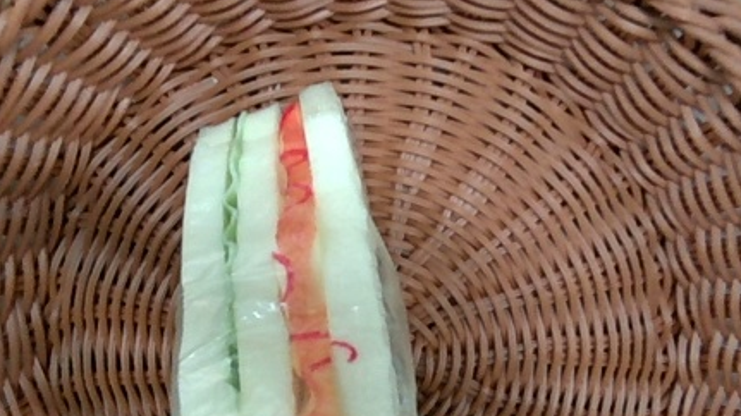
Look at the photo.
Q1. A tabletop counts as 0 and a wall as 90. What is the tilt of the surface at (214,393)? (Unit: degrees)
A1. 41°

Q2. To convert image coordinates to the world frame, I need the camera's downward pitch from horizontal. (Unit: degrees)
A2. 85°

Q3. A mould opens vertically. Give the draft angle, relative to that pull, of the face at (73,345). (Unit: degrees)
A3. 84°

